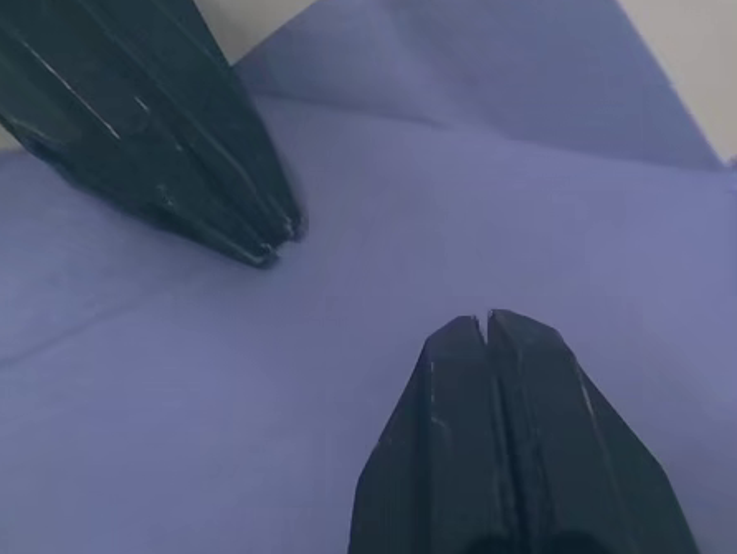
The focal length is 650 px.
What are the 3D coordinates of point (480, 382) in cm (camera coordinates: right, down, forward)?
(1.2, 1.2, 7.2)

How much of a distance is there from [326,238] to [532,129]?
0.043 meters

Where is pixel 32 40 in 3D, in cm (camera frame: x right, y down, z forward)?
(-4.5, -3.2, 9.1)

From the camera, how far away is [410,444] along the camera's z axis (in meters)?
0.068

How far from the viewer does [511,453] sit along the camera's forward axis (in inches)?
2.56

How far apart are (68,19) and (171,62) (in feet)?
0.046

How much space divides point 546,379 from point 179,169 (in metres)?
0.061

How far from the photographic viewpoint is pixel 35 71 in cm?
9.2

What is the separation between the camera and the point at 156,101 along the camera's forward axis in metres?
0.098

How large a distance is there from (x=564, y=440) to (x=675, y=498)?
12 mm

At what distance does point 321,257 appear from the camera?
10.9 cm

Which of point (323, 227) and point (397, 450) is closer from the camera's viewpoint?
point (397, 450)

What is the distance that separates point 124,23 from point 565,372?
0.077m

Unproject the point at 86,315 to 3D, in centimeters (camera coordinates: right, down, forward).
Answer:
(-4.4, 0.6, 10.6)

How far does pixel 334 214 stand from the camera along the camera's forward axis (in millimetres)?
113

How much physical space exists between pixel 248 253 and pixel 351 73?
0.045 metres

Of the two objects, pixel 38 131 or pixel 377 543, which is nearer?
pixel 377 543

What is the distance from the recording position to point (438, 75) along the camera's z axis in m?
0.119

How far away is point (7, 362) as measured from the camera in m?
0.102

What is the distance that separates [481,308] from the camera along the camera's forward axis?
99 millimetres
